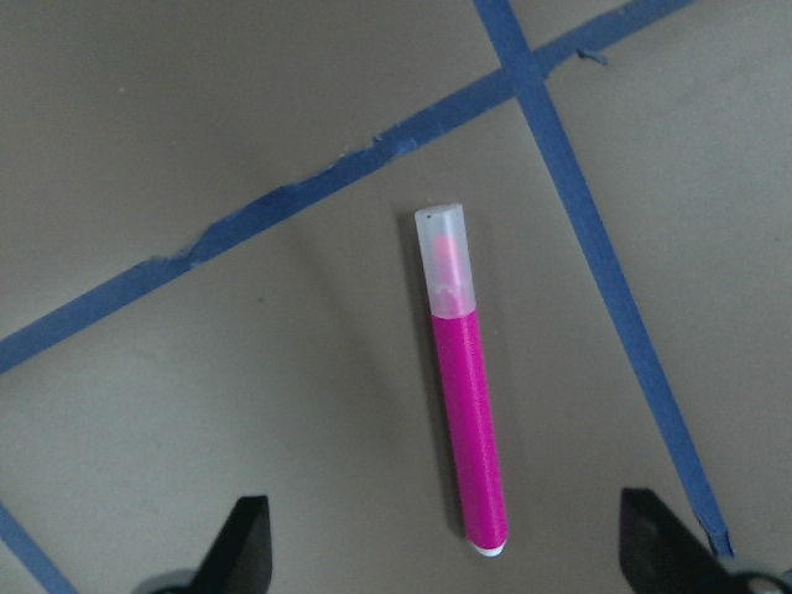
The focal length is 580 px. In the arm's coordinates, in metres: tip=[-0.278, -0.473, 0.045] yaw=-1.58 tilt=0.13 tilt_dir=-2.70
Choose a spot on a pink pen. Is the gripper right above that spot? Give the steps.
Pink pen: at (441, 223)
Going straight down, the gripper lands at: (422, 421)
Error right in the image ≈ 0.006 m
Error up in the image ≈ 0.074 m
Image right, in the arm's axes = (cos(yaw), sin(yaw)) = (cos(-1.58), sin(-1.58)) = (-0.009, -1.000)
Image up, in the arm's axes = (-sin(yaw), cos(yaw)) = (1.000, -0.009)
Move = error right · image right + error up · image up = 0.006 · (-0.009, -1.000) + 0.074 · (1.000, -0.009) = (0.074, -0.007) m
Goal = tip + move = (-0.278, -0.473) + (0.074, -0.007) = (-0.204, -0.480) m
Distance to move = √(0.074² + (-0.007)²) = 0.074 m
Lined up (within 0.02 m)? 0.074 ≥ 0.02, so no
